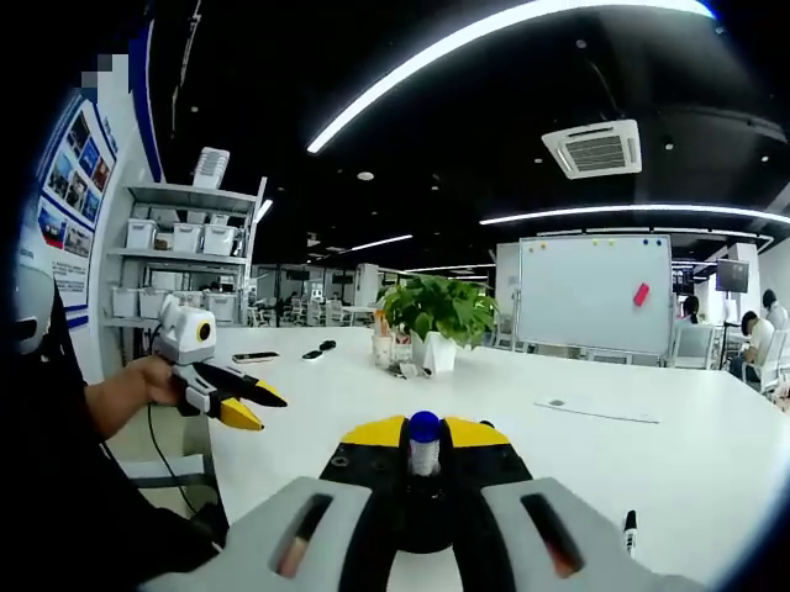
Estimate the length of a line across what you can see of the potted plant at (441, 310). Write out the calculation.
Real size: about 25.0 cm
Edge pixels: (417, 276), (465, 345)
Size in the image = sqrt((465 - 417)^2 + (345 - 276)^2) = 84 px
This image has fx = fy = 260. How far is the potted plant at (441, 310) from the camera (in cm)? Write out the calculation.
Depth = focal length * real size / size in the image = 260 * 25.0 / 84 = 77.4 cm
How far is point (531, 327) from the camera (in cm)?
135.1
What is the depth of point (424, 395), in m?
0.570
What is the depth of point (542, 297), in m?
1.316
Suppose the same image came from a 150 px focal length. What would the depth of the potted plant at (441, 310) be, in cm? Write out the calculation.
Depth = focal length * real size / size in the image = 150 * 25.0 / 84 = 44.6 cm
